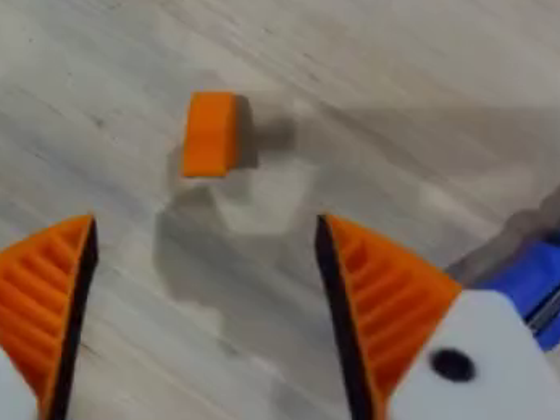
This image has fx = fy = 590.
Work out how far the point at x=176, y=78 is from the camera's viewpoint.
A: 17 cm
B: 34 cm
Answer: B
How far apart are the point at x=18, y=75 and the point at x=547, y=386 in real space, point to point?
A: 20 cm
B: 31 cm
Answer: B
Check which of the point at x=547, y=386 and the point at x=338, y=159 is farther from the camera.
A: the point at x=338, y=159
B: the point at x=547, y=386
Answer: A
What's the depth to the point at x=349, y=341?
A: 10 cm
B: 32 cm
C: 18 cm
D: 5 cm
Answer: C
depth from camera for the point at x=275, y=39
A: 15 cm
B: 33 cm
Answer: B
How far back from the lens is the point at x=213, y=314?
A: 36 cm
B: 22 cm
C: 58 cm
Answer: A
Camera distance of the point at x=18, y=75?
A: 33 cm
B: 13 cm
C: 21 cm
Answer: A
